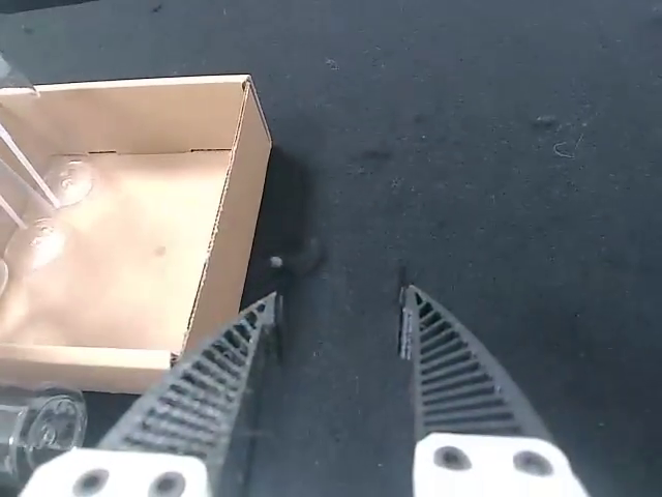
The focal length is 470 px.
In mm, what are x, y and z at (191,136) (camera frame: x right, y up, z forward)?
(-93, 71, 295)

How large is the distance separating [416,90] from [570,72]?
3.87 inches

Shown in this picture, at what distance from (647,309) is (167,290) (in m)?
0.243

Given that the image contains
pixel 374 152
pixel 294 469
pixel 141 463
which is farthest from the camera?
pixel 374 152

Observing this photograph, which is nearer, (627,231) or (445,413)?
(445,413)

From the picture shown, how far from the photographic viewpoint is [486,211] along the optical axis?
0.847 feet

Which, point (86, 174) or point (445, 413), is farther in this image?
point (86, 174)

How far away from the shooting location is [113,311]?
0.850 feet

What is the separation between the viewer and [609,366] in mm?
209

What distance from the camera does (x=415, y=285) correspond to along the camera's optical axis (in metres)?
0.242

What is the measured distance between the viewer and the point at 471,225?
0.838ft

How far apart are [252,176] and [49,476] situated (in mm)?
209

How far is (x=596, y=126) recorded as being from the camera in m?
0.277

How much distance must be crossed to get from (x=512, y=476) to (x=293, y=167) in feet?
0.802

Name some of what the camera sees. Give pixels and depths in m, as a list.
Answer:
- box (136,238): 0.281 m

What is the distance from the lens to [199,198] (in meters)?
0.290

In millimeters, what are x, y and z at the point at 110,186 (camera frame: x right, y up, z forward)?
(-148, 40, 304)

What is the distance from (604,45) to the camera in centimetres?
31.0
